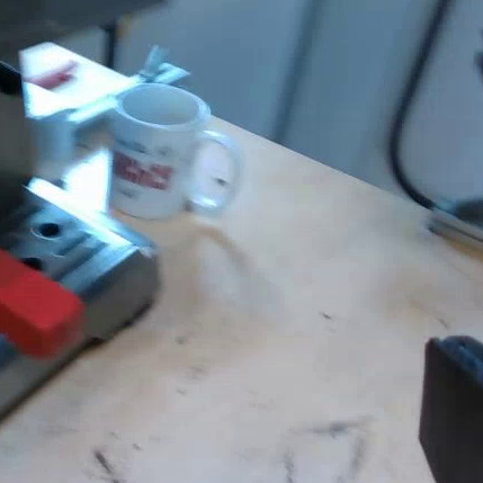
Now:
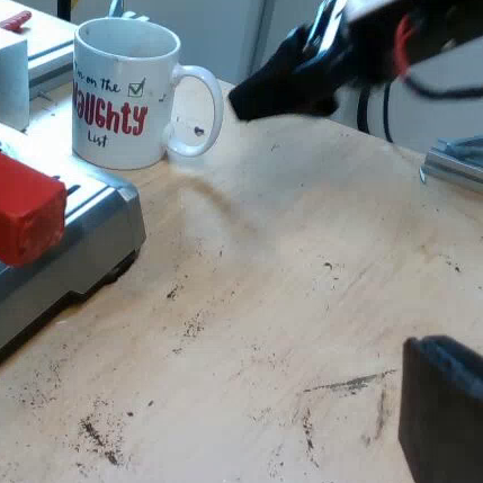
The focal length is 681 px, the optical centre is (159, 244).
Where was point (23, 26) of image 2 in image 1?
[69, 73]
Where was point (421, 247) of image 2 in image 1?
[414, 302]
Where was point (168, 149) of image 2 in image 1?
[190, 201]
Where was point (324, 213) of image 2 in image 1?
[328, 266]
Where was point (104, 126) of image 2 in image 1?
[134, 182]
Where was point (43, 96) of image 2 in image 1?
[83, 145]
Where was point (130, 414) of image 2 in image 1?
[136, 447]
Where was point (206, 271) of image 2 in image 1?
[215, 319]
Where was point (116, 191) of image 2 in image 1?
[138, 250]
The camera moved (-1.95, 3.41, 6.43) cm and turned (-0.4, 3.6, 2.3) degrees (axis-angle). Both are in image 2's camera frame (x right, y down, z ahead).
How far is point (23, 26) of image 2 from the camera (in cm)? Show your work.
In image 1: (69, 73)
Lens distortion: small
Without the rotation = (69, 73) rotated by (0.4, -3.6, -2.3) degrees = (18, 71)
Disparity in y = 71 − 26 = 45 px
Pixels from centre = 71 − 244 = -173 px
Depth = (focal length × move down − pixels from centre × move ahead) / disparity = (681 × 3.41 − (-173) × 6.43) / 45 = (2322.21 − (-1112.39)) / 45 = 3434.6 / 45 = 76.3 cm
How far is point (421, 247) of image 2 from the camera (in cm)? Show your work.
In image 1: (414, 302)
Lens distortion: small
Without the rotation = (414, 302) rotated by (0.4, -3.6, -2.3) degrees = (368, 287)
Disparity in x = 368 − 421 = -53 px
Pixels from centre = 368 − 159 = 209 px
Depth = (focal length × move right − pixels from centre × move ahead) / disparity = (681 × (-1.95) − 209 × 6.43) / (-53) = (-1327.95 − 1343.87) / (-53) = -2671.82 / (-53) = 50.4 cm
